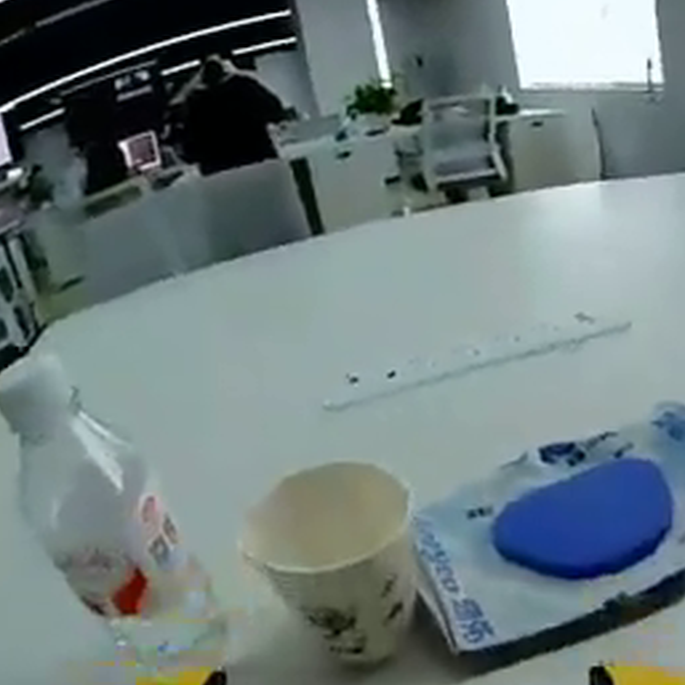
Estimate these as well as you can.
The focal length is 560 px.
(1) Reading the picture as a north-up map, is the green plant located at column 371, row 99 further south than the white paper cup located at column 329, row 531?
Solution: No
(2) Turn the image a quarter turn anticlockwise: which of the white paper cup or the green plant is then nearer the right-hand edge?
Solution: The white paper cup
